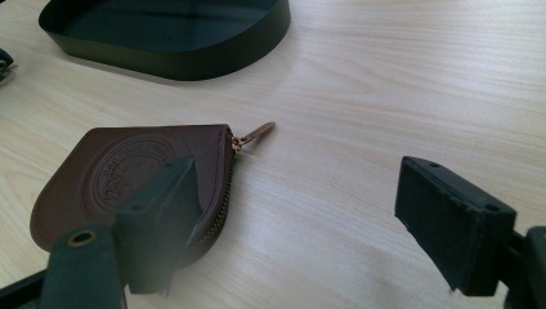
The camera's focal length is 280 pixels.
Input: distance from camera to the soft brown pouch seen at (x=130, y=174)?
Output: 157 mm
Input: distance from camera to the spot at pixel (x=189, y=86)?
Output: 234 mm
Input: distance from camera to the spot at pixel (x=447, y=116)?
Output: 172 mm
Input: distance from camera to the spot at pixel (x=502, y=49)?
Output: 195 mm
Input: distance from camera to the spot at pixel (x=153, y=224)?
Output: 65 mm
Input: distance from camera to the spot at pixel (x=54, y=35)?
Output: 278 mm
